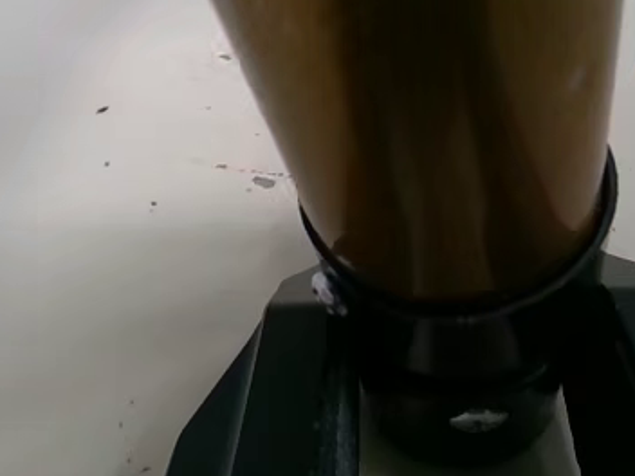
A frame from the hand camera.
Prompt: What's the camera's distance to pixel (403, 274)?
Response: About 6.5 centimetres.

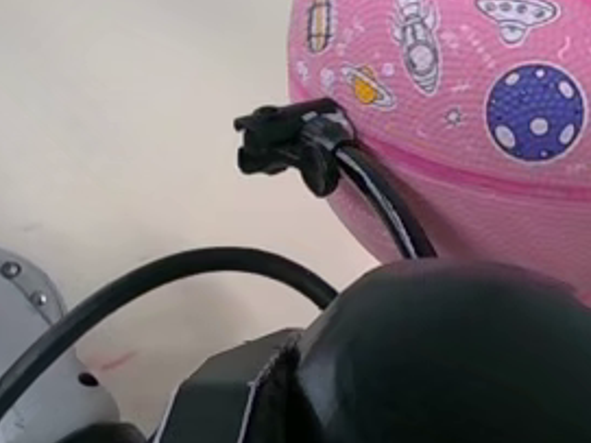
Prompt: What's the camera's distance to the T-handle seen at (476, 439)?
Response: About 7.2 centimetres.

